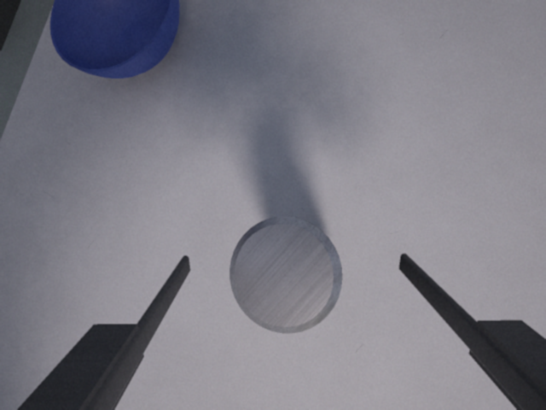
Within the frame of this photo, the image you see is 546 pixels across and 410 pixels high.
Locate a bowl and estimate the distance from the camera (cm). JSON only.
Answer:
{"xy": [113, 34], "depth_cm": 32.2}

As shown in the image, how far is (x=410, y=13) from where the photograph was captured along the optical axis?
25.6 centimetres

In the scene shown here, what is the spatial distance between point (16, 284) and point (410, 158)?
1.514 ft

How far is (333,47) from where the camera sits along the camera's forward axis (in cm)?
26.8

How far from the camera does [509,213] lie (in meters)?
0.217

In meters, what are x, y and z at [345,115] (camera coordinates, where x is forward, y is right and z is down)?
(0.256, 0.073, -0.089)

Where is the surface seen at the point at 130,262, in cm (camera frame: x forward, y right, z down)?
(28.1, -15.6, 6.3)

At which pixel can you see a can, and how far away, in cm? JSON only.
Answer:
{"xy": [286, 274], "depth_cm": 11.5}

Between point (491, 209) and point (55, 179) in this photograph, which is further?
point (55, 179)

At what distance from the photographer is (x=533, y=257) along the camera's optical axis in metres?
0.209

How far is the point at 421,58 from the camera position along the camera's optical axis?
248 mm

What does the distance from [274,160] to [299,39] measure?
13.5 cm

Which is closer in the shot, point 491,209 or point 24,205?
point 491,209

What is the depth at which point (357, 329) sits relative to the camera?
0.748ft

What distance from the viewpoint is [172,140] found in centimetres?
29.1

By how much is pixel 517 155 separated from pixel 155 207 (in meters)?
0.349

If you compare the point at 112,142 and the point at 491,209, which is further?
the point at 112,142

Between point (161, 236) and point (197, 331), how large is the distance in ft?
0.346

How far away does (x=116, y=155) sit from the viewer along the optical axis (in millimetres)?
304
